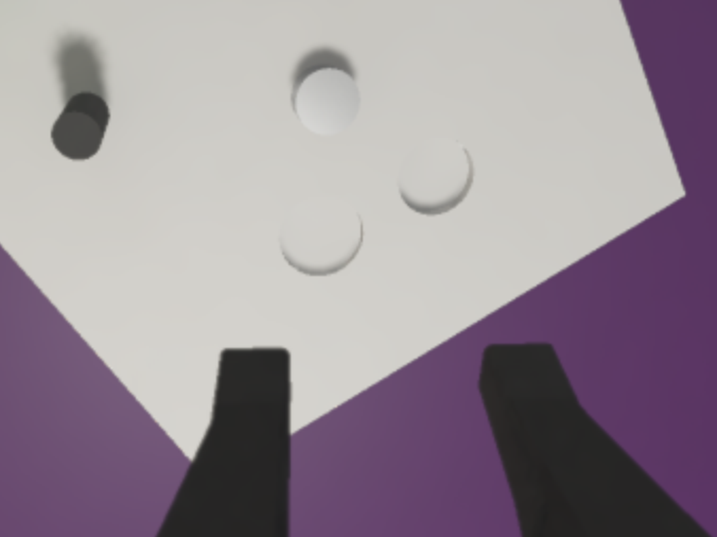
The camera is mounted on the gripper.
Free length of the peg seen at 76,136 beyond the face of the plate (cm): 2.9
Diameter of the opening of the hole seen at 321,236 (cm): 2.7
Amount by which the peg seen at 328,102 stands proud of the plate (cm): 0.9
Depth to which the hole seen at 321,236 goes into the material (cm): 0.3
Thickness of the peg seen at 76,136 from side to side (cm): 1.2
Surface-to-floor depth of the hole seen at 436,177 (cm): 0.4
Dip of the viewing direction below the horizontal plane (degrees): 63
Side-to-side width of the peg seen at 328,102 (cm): 1.8
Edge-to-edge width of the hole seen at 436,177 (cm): 2.5
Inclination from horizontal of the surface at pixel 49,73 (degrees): 0
